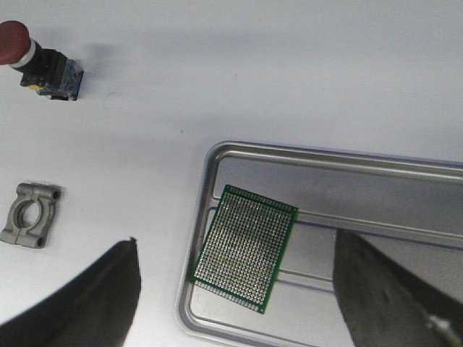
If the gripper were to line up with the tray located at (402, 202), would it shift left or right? Right.
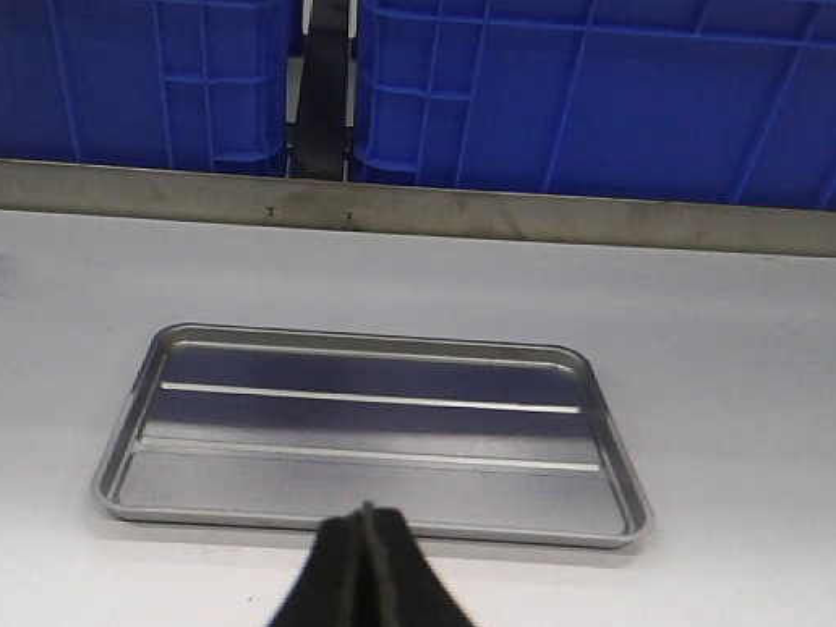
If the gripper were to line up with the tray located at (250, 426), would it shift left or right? Left.
